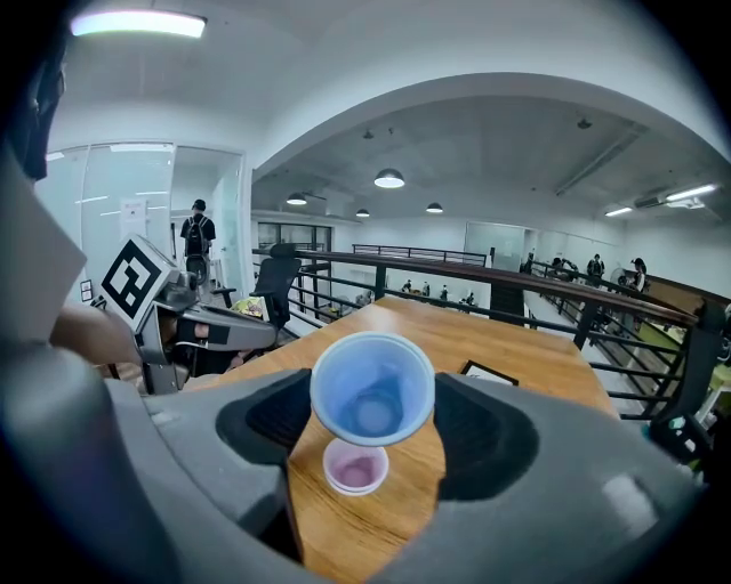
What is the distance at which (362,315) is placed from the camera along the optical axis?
752 millimetres

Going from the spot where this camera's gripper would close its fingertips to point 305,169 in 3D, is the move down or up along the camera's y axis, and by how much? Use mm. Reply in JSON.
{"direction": "up", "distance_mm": 3416}

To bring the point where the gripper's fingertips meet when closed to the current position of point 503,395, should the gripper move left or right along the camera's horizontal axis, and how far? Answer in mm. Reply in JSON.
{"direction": "right", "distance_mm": 58}

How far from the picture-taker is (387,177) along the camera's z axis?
2.532 meters

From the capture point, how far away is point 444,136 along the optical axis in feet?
8.968

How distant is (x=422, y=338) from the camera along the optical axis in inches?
23.01

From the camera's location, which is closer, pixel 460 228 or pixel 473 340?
pixel 473 340

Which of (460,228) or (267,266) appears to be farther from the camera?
(460,228)

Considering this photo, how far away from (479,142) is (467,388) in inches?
184.61

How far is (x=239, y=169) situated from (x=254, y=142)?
0.456 meters

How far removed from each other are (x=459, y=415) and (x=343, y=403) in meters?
0.072

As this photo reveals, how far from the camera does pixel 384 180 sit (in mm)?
2658

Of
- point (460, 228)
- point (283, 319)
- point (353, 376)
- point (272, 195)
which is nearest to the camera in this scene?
point (353, 376)

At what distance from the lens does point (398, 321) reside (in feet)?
2.334

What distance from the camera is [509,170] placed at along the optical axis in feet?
10.889

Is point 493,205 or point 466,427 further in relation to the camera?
point 493,205

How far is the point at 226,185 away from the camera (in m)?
2.113

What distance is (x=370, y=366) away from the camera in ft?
0.354

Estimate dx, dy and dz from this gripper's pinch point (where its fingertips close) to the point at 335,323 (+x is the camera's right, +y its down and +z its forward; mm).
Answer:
(-128, 92, 566)

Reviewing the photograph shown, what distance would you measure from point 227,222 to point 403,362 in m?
3.345

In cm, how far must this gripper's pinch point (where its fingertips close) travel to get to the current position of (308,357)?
41.9

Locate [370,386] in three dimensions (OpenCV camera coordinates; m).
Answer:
(0.001, 0.067, 0.108)

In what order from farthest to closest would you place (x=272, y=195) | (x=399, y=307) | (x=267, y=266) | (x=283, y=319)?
(x=272, y=195) → (x=267, y=266) → (x=283, y=319) → (x=399, y=307)

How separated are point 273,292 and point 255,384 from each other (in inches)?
50.82

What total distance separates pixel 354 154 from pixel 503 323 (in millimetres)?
4585

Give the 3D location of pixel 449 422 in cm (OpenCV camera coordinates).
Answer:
(3.8, 6.5, 6.6)

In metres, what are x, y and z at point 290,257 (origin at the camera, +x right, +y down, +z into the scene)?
(-0.777, -0.297, 1.612)
